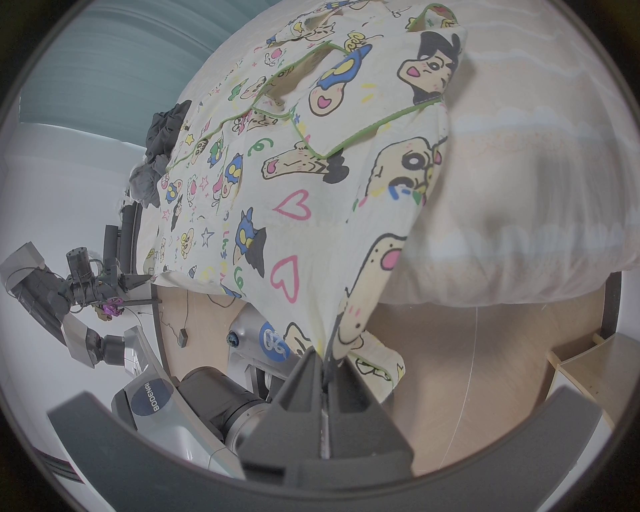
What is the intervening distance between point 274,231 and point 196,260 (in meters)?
0.150

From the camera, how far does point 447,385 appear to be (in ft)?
1.248

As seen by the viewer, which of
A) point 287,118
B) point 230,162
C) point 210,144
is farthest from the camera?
point 210,144

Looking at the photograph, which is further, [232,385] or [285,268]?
[232,385]

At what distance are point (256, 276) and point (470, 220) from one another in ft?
0.442

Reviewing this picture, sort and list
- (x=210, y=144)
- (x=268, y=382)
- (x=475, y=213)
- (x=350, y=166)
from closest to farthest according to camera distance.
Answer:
(x=475, y=213), (x=350, y=166), (x=210, y=144), (x=268, y=382)

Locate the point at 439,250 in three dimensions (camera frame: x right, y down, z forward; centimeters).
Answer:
(6.6, -0.3, 8.3)

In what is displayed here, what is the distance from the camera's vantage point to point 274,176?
11.8 centimetres

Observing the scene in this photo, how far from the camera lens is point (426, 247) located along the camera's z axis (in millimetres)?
87

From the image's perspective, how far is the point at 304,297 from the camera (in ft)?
0.301

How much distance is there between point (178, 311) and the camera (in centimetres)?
135.3

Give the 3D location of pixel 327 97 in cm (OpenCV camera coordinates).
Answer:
(0.5, -10.9, 9.3)

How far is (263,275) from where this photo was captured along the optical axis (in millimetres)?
111

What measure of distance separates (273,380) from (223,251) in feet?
1.364

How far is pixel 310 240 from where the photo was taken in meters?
0.099

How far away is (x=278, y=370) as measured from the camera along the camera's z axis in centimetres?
34.4

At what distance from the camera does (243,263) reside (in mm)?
127

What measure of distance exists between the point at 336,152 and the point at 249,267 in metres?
0.101

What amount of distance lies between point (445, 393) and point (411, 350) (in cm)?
20.1

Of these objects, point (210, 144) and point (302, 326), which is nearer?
point (302, 326)

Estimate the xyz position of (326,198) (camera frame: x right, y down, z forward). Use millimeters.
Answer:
(4, -35, 101)

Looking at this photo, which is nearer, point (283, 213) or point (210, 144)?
point (283, 213)

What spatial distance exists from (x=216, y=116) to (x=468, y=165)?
34.0cm
